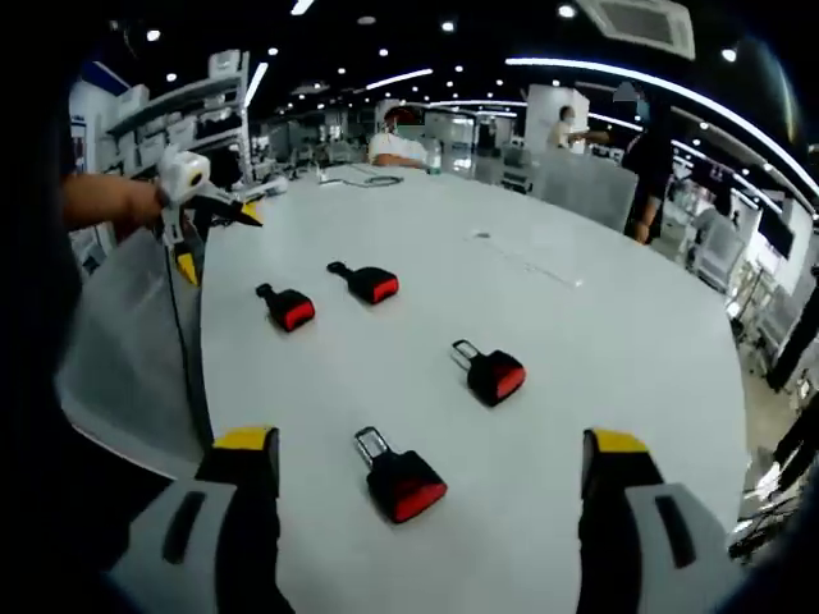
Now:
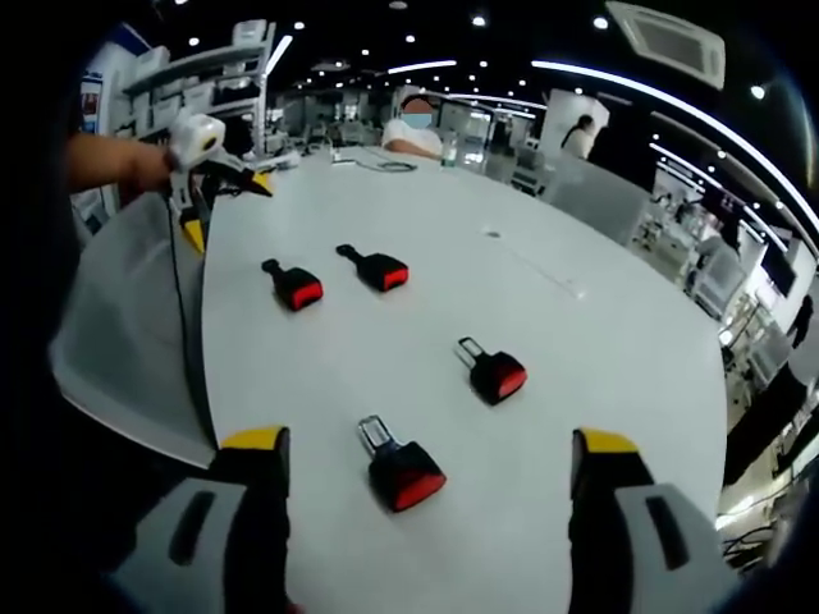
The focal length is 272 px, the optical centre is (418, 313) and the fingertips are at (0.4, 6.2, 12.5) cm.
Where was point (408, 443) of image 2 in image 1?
[406, 452]
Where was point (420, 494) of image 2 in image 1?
[421, 504]
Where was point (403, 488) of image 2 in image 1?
[403, 498]
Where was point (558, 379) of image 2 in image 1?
[559, 373]
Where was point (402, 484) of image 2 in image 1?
[402, 495]
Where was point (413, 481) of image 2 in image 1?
[413, 491]
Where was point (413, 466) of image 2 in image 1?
[412, 475]
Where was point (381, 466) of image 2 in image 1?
[379, 476]
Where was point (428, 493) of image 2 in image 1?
[429, 502]
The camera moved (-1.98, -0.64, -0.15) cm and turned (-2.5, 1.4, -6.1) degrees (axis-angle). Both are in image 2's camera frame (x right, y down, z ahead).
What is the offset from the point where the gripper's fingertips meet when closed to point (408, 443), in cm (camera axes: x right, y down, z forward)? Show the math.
Match in image 1: (406, 452)
Lens distortion: too large to triangulate
Depth by eye ~ 20.9 cm
Right of the camera ~ -0.8 cm
Down from the camera ~ 10.8 cm
From the fingertips = (right, down, depth) - fingertips = (-0.8, 10.8, 20.9) - (0.4, 6.2, 12.5) = (-1.2, 4.6, 8.4) cm
Between the fingers? no
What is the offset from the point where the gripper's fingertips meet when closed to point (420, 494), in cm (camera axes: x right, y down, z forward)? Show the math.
Match in image 1: (421, 504)
Lens distortion: too large to triangulate
Depth by eye ~ 17.5 cm
Right of the camera ~ 0.1 cm
Down from the camera ~ 13.8 cm
From the fingertips = (right, down, depth) - fingertips = (0.1, 13.8, 17.5) - (0.4, 6.2, 12.5) = (-0.3, 7.6, 5.0) cm
Between the fingers? no
